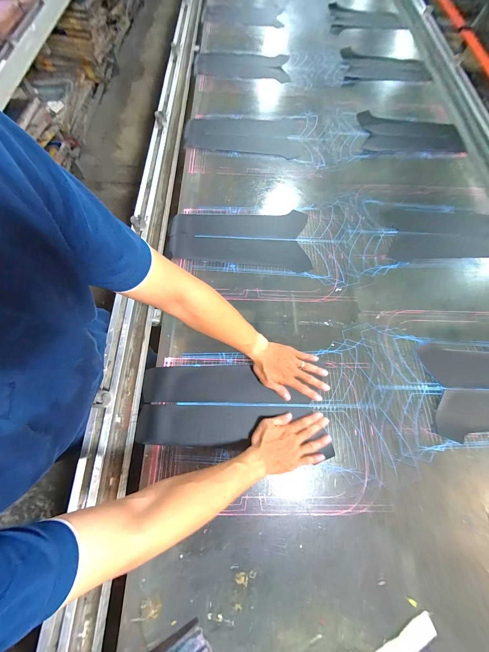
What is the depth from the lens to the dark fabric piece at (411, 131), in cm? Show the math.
Edges: (362, 129), (458, 132)
Actual size parallel to the image plane ≈ 37.2 cm
Size in the image = √((458 − 362)² + (132 − 129)²) = 96 px
Focal length ≈ 240 px
Depth = focal length × actual size ÷ size in the image = 240 × 37.2 ÷ 96 = 93.0 cm
